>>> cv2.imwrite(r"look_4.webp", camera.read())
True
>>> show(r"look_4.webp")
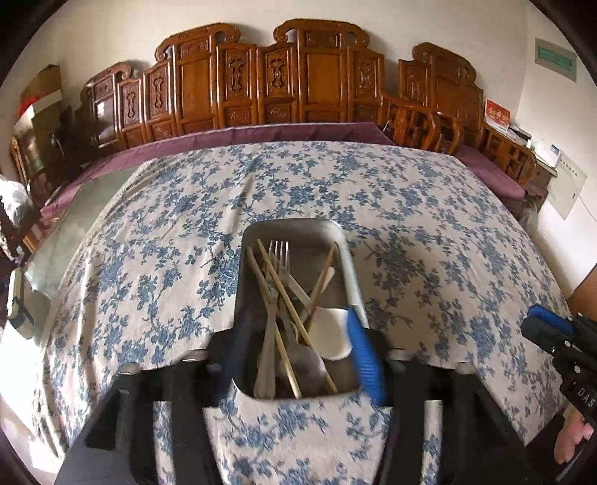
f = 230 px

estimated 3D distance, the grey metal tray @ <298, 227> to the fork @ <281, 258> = 0.050 m
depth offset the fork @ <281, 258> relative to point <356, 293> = 0.050 m
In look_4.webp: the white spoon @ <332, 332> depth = 0.227 m
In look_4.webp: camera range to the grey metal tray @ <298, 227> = 0.297 m
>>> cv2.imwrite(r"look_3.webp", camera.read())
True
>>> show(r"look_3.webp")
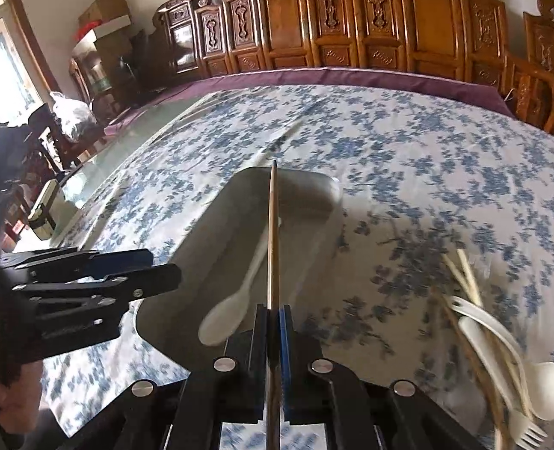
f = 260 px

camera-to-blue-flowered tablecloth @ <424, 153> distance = 0.335 m
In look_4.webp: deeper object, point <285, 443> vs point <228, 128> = point <228, 128>
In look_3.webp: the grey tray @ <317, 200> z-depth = 0.274 m
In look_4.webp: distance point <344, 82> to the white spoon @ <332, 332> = 1.280 m
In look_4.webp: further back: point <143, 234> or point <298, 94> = point <298, 94>
